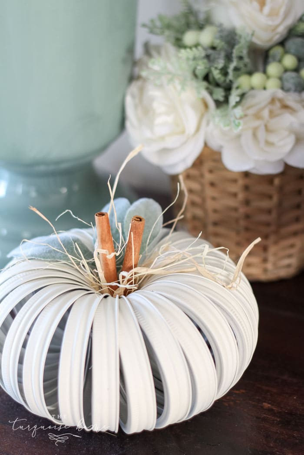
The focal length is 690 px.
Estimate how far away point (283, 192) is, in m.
0.538
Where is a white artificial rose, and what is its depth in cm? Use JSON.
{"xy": [167, 121], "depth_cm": 53.4}
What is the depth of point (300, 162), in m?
0.501
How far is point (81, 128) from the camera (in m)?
0.554
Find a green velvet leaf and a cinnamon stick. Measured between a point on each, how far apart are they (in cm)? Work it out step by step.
Green velvet leaf: at (53, 242), depth ≈ 44.6 cm
Cinnamon stick: at (106, 245), depth ≈ 42.6 cm
Gap in the image plane ≈ 3.5 cm
Depth gap = 44.6 − 42.6 = 2.0 cm
Distance = √(gap in the image plane² + depth gap²) = √(3.5² + 2.0²) = 4.0 cm
